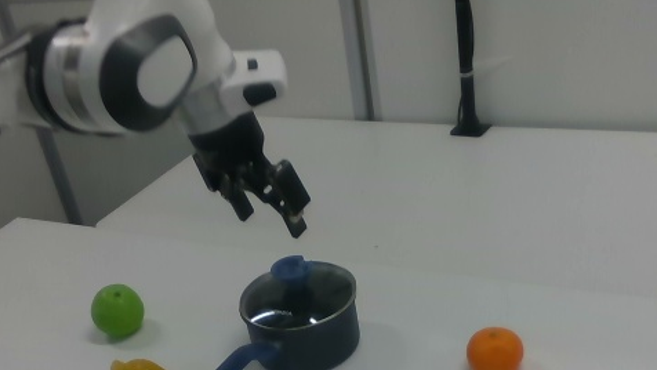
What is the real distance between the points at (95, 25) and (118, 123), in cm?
9.0
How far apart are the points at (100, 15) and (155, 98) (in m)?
0.088
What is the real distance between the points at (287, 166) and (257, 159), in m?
0.035
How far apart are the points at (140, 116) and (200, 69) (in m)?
0.100
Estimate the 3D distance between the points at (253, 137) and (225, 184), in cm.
9.0
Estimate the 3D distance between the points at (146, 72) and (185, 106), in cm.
10.3
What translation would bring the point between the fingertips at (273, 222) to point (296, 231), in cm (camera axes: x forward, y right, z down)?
-3.9, 2.9, 1.3
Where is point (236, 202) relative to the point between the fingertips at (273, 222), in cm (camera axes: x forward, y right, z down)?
0.5, -4.6, -2.6
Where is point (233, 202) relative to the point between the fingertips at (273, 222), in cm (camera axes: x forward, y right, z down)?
0.1, -4.9, -2.5
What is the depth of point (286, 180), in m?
0.914
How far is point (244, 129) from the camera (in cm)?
89.3
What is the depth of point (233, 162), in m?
0.905
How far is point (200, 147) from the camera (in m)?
0.898
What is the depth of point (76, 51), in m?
0.752
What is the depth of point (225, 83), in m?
0.846
